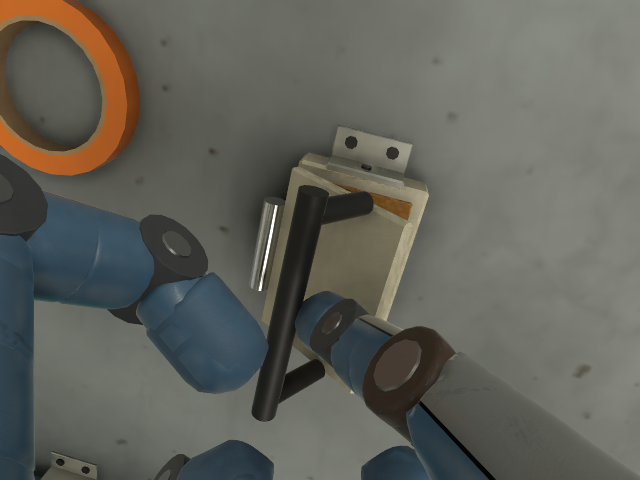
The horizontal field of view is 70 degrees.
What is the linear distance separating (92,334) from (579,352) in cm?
28.3

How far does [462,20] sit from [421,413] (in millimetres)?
168

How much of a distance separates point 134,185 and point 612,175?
9.13 inches

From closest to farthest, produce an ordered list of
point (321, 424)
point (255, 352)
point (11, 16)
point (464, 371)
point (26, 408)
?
point (26, 408), point (464, 371), point (255, 352), point (11, 16), point (321, 424)

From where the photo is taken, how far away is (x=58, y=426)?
32.7 cm

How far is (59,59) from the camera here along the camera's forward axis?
0.735ft

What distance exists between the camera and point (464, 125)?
0.678 feet

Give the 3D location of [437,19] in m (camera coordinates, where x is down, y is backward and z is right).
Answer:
(-0.092, -0.192, 0.049)

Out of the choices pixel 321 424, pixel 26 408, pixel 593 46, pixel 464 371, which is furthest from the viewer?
pixel 321 424

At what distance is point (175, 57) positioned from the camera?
215mm

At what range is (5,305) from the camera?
6.5 centimetres

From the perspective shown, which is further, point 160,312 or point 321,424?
point 321,424

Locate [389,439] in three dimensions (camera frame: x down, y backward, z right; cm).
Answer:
(12.3, -28.4, 4.3)

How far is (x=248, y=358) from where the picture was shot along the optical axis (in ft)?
0.351

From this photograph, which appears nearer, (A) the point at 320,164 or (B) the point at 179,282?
(B) the point at 179,282

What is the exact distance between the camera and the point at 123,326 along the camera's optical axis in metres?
0.283

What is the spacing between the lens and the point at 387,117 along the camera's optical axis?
21.0 centimetres

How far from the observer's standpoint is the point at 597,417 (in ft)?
0.836

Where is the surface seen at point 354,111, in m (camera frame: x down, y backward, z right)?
(-0.059, -0.212, 0.016)

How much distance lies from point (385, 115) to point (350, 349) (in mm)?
127

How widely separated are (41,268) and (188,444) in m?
0.269

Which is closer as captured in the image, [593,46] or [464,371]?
[464,371]

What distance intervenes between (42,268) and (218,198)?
158 millimetres
